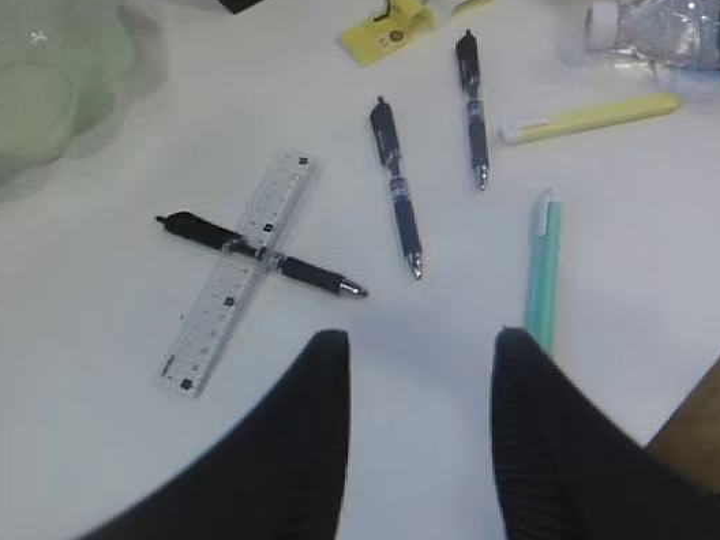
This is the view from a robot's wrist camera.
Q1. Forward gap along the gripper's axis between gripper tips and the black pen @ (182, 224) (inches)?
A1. Something like 11.3 in.

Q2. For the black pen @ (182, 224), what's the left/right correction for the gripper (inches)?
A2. Looks like 5.8 in to the left.

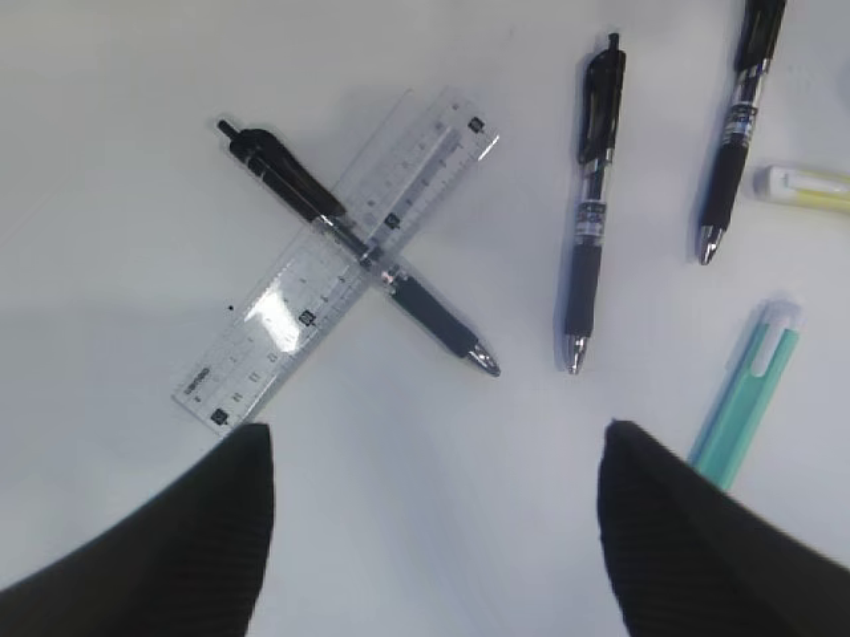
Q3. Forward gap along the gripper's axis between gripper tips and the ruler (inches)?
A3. Something like 5.5 in.

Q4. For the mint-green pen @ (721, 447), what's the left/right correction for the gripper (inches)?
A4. Looks like 4.8 in to the right.

